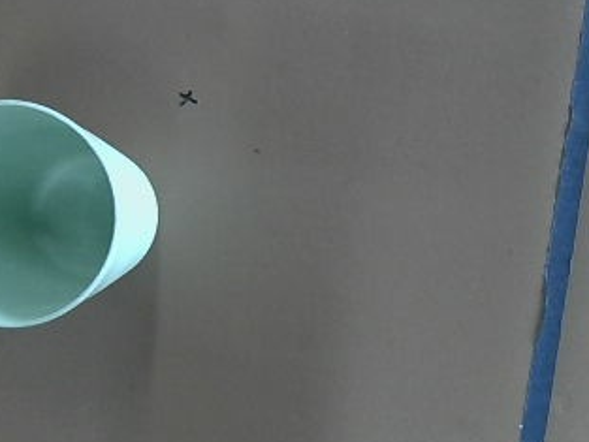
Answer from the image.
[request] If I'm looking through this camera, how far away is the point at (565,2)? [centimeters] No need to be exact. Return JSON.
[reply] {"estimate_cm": 35}
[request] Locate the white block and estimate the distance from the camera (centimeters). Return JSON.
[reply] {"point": null, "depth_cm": null}
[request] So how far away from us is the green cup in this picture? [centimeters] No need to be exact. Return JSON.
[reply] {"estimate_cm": 37}
